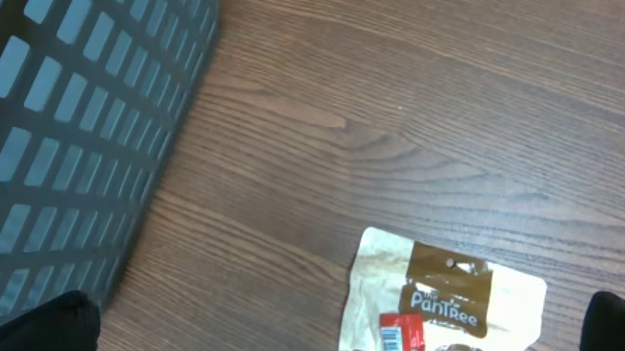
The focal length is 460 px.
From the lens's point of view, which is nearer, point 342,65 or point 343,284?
point 343,284

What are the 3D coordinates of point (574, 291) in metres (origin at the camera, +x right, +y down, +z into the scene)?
(0.218, 0.096, 0.373)

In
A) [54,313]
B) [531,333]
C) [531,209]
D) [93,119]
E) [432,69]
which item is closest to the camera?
[54,313]

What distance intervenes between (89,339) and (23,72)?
15.0 cm

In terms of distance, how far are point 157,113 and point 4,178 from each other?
14.8 cm

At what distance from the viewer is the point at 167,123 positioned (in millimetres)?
381

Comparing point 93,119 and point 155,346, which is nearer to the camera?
point 93,119

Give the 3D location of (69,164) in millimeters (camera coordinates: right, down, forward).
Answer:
(-138, -7, 266)

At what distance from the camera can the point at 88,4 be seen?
229 millimetres

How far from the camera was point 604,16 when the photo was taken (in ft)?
1.320

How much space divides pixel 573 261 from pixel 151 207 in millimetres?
371

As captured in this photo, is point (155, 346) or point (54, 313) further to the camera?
point (155, 346)

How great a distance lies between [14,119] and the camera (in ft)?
0.676

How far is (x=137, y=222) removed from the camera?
403 mm

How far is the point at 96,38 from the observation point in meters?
0.246

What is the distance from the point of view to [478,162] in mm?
397

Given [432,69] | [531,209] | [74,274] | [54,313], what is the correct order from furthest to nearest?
[432,69] > [531,209] > [74,274] > [54,313]

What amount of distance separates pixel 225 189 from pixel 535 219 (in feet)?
0.896

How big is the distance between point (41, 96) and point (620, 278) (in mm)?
430

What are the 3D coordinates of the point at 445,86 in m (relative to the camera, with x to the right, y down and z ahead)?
(0.121, -0.081, 0.410)

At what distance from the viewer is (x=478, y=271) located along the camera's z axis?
38.0 cm

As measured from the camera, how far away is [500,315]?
36.3cm

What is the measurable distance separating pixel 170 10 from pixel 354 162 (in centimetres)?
19.5
